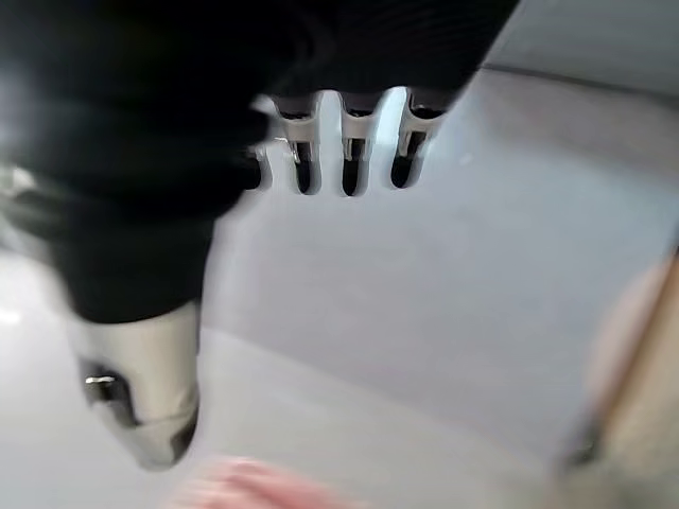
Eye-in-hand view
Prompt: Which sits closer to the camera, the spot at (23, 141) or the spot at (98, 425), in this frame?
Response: spot at (23, 141)

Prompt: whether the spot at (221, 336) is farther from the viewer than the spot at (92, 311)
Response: yes

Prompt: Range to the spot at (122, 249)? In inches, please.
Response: 2.0

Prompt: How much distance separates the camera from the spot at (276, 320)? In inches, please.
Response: 44.0

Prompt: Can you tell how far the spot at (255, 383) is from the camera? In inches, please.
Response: 35.2

